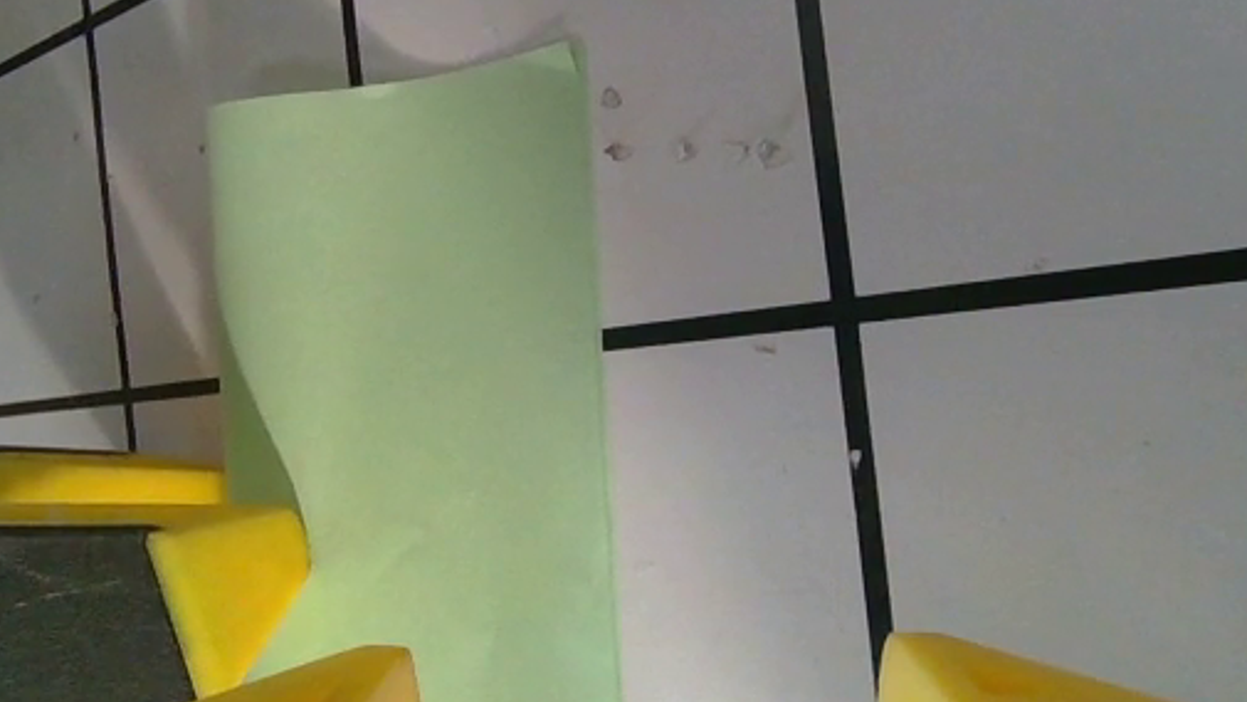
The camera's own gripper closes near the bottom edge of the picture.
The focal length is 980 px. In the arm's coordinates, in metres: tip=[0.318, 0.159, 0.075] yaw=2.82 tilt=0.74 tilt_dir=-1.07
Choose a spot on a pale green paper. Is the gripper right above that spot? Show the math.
Pale green paper: pixel (411, 283)
Where the gripper would land: (879, 559)
Gap right in the image ≈ -0.095 m
Gap up in the image ≈ 0.047 m
Image right, in the arm's axes = (cos(yaw), sin(yaw)) = (cos(2.82), sin(2.82)) = (-0.949, 0.316)
Image up, in the arm's axes = (-sin(yaw), cos(yaw)) = (-0.316, -0.949)
Move = gap right × image right + gap up × image up = -0.095 × (-0.949, 0.316) + 0.047 × (-0.316, -0.949) = (0.075, -0.075) m
New position = tip + move = (0.318, 0.159) + (0.075, -0.075) = (0.393, 0.084) m
Length of the move = √(0.075² + (-0.075)²) = 0.106 m
Lined up (within 0.02 m)? 0.106 ≥ 0.02, so no
